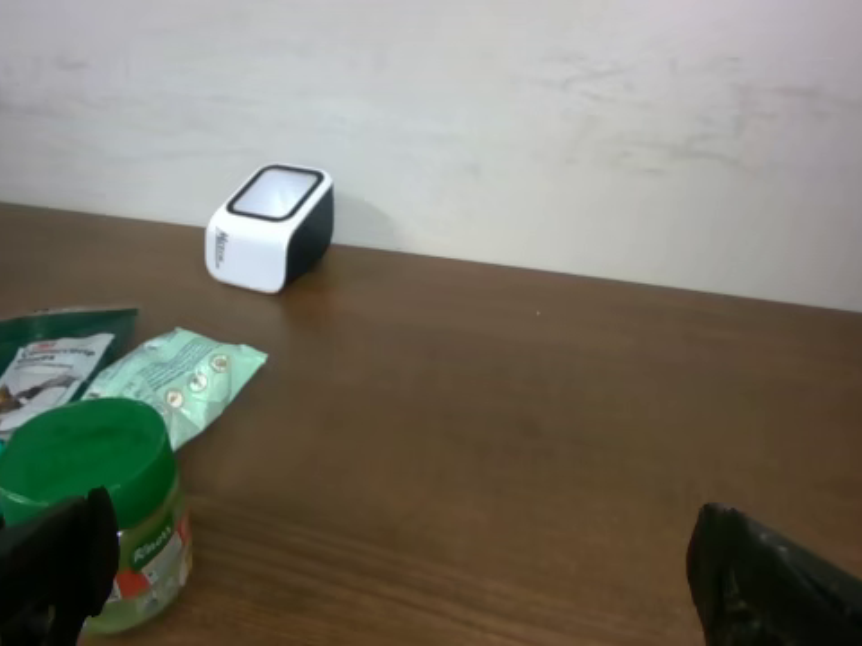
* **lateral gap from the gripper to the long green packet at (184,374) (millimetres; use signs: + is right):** -125
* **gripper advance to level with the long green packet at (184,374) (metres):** 0.235
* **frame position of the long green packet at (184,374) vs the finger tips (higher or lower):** higher
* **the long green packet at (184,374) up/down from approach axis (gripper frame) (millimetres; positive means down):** 105
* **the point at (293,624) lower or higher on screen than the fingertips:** lower
